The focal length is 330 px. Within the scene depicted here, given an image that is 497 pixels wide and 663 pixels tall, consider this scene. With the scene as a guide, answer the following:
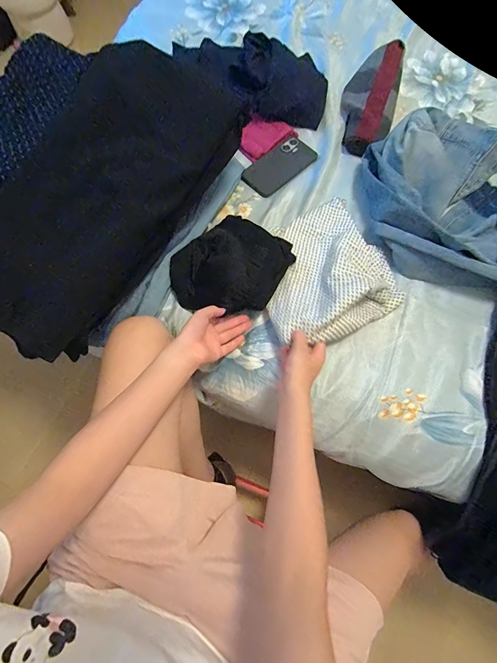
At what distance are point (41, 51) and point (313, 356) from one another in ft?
2.262

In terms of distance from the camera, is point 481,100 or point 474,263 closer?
point 474,263

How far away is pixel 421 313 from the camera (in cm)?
58.2

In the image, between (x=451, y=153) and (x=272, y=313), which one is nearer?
(x=272, y=313)

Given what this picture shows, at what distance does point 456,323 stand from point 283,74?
63.5 cm

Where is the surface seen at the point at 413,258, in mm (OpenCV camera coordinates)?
(296, -130, 593)

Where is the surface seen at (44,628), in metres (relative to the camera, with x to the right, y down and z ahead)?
(-0.151, 0.219, 0.244)

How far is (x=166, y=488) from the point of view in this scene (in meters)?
0.478

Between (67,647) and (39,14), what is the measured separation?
85.31 inches

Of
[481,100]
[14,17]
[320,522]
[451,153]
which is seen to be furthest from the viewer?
[14,17]

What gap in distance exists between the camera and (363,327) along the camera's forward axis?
1.850ft

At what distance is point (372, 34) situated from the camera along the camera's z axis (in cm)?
85.1

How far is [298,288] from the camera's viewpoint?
544 mm

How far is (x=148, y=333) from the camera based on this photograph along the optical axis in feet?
1.615

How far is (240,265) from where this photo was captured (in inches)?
21.19

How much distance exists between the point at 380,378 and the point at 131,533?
41.8 cm

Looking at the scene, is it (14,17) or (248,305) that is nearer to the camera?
(248,305)

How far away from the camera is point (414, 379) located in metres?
0.529

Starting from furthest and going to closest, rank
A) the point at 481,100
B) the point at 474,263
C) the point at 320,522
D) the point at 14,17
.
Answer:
the point at 14,17 → the point at 481,100 → the point at 474,263 → the point at 320,522

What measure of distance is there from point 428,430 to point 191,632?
409mm

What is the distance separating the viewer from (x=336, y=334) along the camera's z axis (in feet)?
1.697

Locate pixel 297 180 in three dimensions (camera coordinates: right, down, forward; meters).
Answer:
(0.101, -0.313, 0.683)

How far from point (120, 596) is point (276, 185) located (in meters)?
0.706
